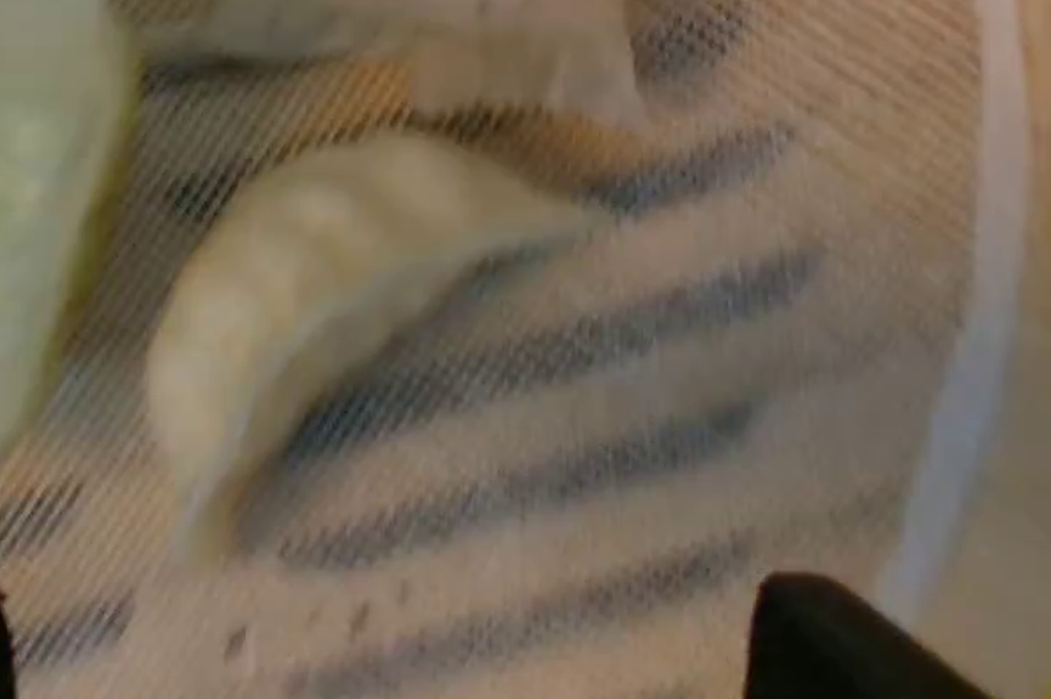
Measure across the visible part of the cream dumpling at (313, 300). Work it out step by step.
Physical size ≈ 4.7 cm
Opposite edges: (149, 438), (484, 157)
Apparent size = √((484 − 149)² + (438 − 157)²) = 437 px
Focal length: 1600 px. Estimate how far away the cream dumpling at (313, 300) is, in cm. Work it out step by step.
Depth = focal length × physical size ÷ apparent size = 1600 × 4.7 ÷ 437 = 17.2 cm
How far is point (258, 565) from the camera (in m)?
0.176
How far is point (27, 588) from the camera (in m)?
0.174
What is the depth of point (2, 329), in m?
0.160
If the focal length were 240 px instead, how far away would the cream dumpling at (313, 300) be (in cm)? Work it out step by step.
Depth = focal length × physical size ÷ apparent size = 240 × 4.7 ÷ 437 = 2.6 cm
